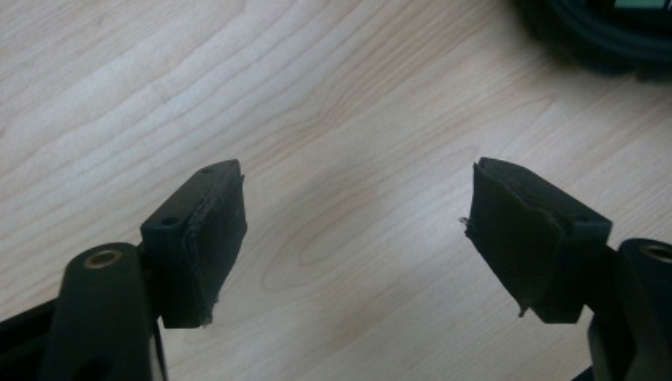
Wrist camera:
Operator: What distance separates the surface at x=656, y=188 from the camera? (Unit: centimetres) Answer in a sentence.
Robot: Along the camera's viewing axis, the surface at x=656, y=188 is 17.7 cm out.
Operator: depth of the surface at x=335, y=324
(Unit: centimetres) Answer in a sentence.
Robot: In this image, the depth of the surface at x=335, y=324 is roughly 16.8 cm.
Operator: More than 29 cm between the camera and the surface at x=649, y=154?
Robot: no
Operator: Distance from the surface at x=656, y=188 to the surface at x=649, y=154? (Unit: centimetres) Answer in a sentence.
Robot: The segment joining the surface at x=649, y=154 and the surface at x=656, y=188 has a length of 1.8 cm.
Operator: is the camera less than 37 cm away from the surface at x=214, y=51
Robot: yes
Operator: How far does the surface at x=466, y=192 lie from the point of view of this shot? (Unit: centimetres) Answer in a sentence.
Robot: The photo places the surface at x=466, y=192 at a depth of 17.2 cm.
